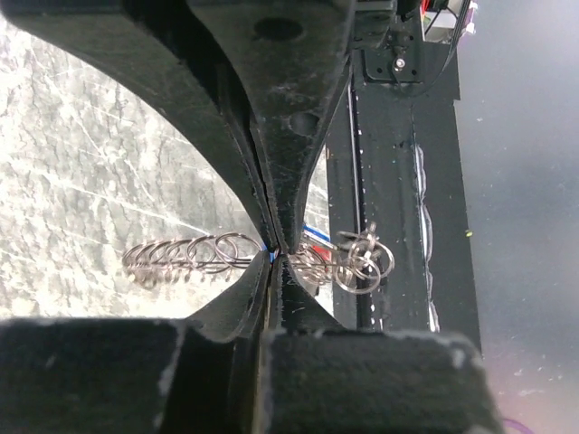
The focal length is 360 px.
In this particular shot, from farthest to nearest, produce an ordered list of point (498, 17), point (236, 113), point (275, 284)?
point (498, 17) > point (275, 284) > point (236, 113)

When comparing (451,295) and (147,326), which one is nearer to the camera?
(147,326)

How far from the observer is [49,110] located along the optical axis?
32.1 centimetres

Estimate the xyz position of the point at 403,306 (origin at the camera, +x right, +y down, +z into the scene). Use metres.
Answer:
(0.116, 0.088, 0.357)

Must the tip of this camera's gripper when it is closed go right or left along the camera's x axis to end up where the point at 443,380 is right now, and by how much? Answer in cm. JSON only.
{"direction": "right", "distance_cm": 1.9}

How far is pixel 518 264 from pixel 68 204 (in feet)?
1.508

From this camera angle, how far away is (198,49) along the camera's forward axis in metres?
0.067

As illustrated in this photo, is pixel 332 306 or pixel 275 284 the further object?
pixel 332 306

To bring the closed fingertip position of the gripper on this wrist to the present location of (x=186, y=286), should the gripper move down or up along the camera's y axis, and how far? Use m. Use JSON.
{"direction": "down", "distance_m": 0.044}

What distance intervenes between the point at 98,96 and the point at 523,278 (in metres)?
0.475

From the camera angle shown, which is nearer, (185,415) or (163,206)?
(185,415)

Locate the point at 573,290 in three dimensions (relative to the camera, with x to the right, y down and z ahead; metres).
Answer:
(0.320, 0.080, 0.394)

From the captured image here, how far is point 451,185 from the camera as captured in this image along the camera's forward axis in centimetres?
38.0

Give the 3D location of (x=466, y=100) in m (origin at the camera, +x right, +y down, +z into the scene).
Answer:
(0.200, -0.133, 0.395)

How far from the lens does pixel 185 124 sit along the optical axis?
0.087 meters

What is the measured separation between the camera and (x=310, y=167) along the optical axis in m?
0.099

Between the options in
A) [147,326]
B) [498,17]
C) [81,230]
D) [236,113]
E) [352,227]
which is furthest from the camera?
[498,17]

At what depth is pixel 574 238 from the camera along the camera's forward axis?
401 millimetres

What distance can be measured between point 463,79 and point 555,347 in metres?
0.313

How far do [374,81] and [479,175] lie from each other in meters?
0.156

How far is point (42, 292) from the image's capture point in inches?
11.95

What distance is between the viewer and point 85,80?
0.330m

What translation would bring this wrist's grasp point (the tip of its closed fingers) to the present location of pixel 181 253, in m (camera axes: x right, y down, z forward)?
(-0.092, 0.014, 0.176)

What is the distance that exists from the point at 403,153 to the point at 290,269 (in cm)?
29.6

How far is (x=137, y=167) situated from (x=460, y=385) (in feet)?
1.125

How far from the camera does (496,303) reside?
37.5cm

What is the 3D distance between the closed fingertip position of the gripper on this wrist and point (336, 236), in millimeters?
216
